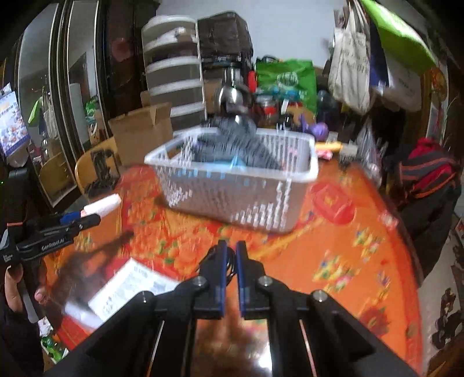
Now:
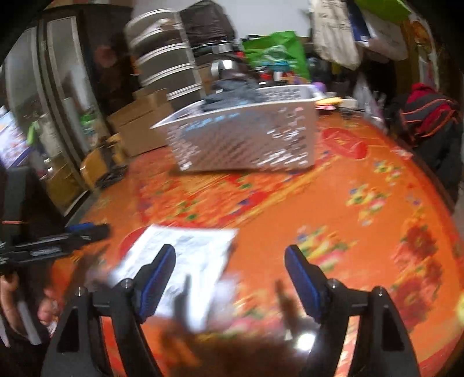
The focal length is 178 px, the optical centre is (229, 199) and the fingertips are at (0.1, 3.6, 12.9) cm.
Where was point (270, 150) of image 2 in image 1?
[253, 211]
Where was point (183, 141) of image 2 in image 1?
[171, 182]
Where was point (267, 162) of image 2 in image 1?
[249, 219]
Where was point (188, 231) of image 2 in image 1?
[163, 277]
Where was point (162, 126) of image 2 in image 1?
[152, 164]
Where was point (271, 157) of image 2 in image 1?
[253, 216]
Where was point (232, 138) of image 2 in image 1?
[218, 193]
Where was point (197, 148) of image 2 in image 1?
[184, 192]
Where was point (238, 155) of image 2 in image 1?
[222, 208]
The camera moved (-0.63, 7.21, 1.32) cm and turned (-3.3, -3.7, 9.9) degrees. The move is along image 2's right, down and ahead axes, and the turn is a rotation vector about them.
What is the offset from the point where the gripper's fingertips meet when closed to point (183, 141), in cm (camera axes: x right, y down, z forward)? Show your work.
Same point in image 1: (171, 182)
Lens distortion: too large to triangulate
Depth ≈ 30.1 cm
Right of the camera ≈ -8.4 cm
Down from the camera ≈ -10.4 cm
Offset = (right, down, depth) - fingertips = (-8.4, -10.4, 30.1) - (0.1, 3.6, 12.9) = (-8.5, -14.0, 17.2) cm
Between the fingers? no
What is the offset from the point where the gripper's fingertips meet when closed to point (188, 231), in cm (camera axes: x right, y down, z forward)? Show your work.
Same point in image 1: (163, 277)
Lens distortion: too large to triangulate
Depth ≈ 22.1 cm
Right of the camera ≈ -5.3 cm
Down from the camera ≈ 4.1 cm
Offset = (right, down, depth) - fingertips = (-5.3, 4.1, 22.1) - (0.1, 3.6, 12.9) = (-5.4, 0.5, 9.2) cm
Between the fingers? no
